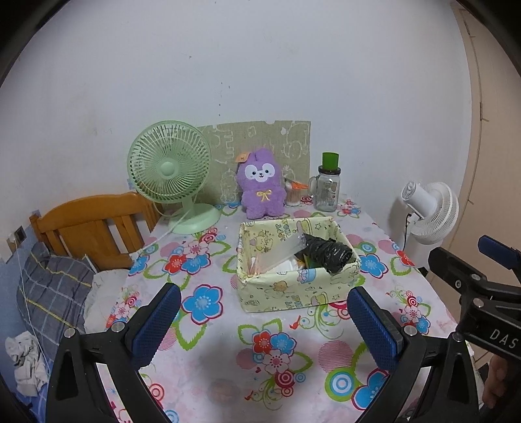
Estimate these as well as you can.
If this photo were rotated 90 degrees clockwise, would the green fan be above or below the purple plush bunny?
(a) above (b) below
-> a
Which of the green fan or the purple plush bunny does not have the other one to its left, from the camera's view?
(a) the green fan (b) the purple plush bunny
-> a
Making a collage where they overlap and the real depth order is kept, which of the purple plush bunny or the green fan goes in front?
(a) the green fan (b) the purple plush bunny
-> a
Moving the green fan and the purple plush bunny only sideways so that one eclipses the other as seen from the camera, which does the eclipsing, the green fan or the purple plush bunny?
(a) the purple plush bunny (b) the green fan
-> b
